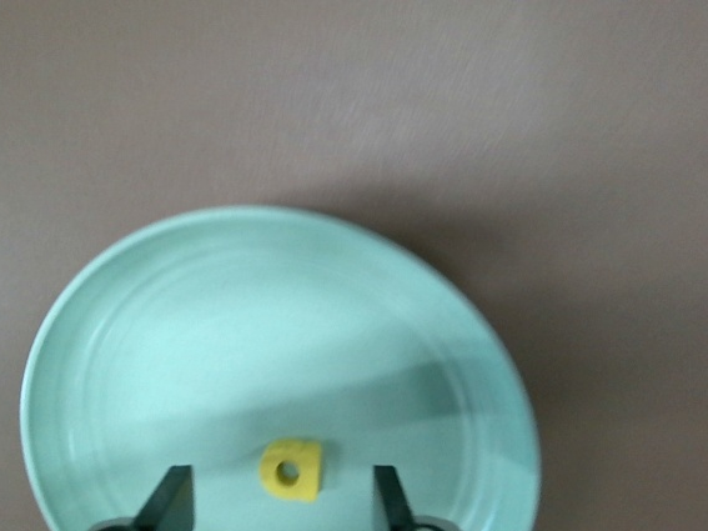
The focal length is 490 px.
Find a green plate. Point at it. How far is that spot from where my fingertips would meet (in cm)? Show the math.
Where the fingertips would meet: at (281, 488), depth ≈ 16.4 cm
Green plate: at (226, 331), depth ≈ 18.8 cm
Ahead = object depth - fingertip depth = 18.8 - 16.4 = 2.4 cm
Right of the fingertips ≈ -2.3 cm
Down from the fingertips ≈ -5.2 cm
Distance = √(ahead² + right² + down²) = √(2.4² + (-2.3)² + (-5.2)²) = 6.2 cm
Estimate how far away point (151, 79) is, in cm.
17.6
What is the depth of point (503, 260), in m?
0.17
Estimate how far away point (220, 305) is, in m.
0.19
